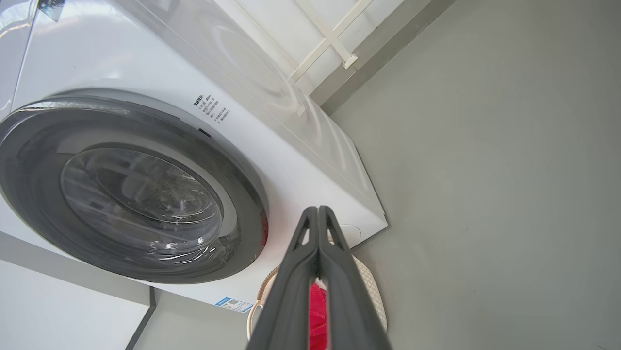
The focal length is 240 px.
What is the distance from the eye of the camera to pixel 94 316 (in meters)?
1.35

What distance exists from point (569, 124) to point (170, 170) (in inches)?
28.60

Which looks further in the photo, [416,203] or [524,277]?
[416,203]

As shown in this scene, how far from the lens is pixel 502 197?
42.7 cm

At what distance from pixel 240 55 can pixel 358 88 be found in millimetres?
703

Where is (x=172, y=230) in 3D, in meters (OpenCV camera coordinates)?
(-0.321, 0.135, 0.559)

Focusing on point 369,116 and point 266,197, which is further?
point 369,116

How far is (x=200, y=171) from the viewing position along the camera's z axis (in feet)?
1.32

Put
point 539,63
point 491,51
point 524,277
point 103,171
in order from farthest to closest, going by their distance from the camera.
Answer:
point 491,51 > point 539,63 > point 103,171 > point 524,277

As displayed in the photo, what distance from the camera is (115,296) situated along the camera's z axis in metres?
1.41

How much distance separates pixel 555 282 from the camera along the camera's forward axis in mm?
312

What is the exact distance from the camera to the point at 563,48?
18.93 inches

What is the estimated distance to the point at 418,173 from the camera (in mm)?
601

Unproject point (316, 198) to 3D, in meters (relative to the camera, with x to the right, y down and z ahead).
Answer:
(0.016, 0.052, 0.497)

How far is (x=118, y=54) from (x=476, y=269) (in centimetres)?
64.1

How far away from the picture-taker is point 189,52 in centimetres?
35.6

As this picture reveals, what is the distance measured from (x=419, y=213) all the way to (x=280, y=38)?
101.3 cm

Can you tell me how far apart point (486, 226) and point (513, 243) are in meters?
0.05

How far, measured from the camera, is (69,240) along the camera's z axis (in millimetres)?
487

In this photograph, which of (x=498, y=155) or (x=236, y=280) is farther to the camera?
(x=236, y=280)

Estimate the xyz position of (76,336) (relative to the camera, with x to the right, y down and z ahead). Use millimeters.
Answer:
(-1345, 948, 1293)

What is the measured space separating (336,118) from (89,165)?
2.969ft

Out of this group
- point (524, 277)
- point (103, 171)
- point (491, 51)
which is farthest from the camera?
point (491, 51)
